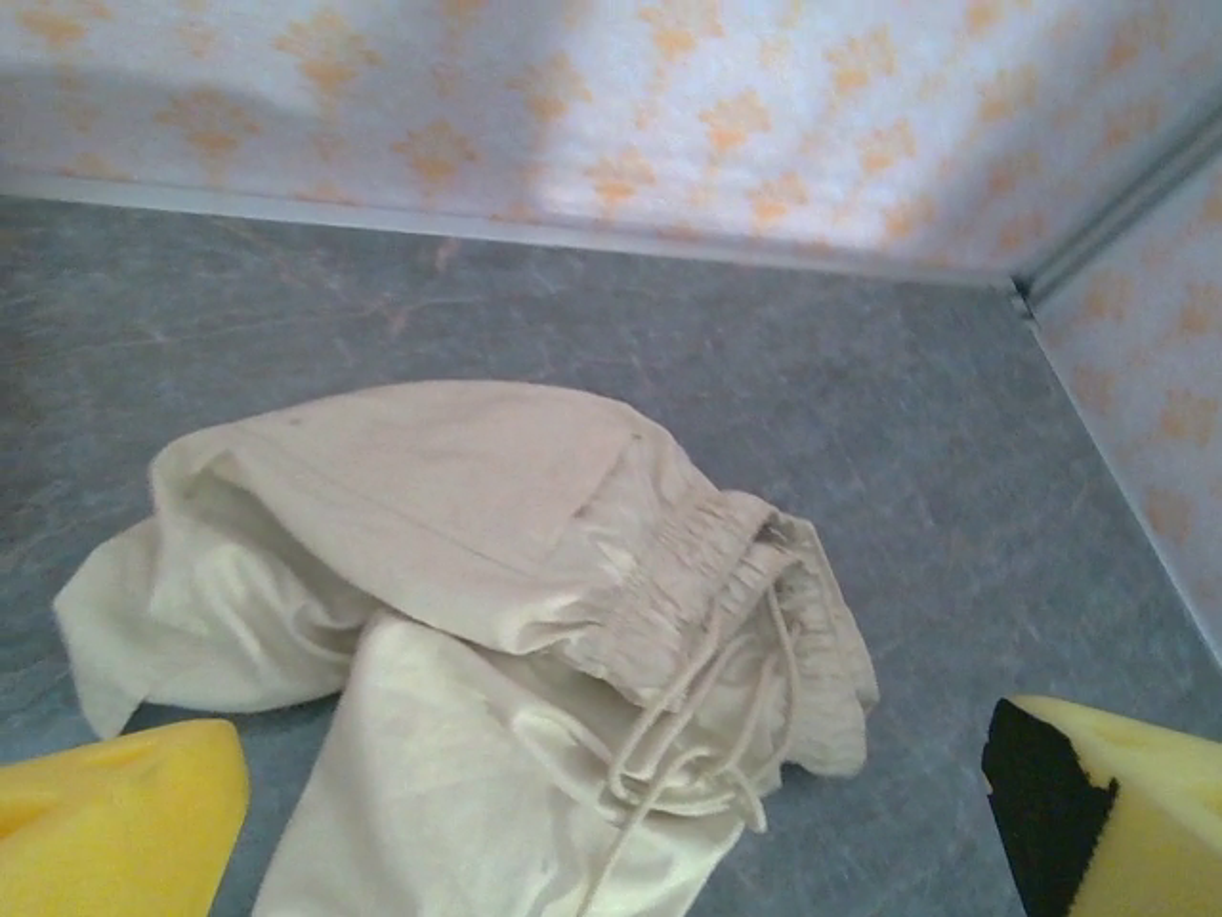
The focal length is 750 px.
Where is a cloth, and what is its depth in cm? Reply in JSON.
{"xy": [634, 635], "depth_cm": 34.0}
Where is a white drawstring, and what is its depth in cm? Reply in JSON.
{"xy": [728, 765], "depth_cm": 34.4}
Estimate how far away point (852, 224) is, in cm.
68.0
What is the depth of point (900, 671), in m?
0.478
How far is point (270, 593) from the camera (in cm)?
31.8
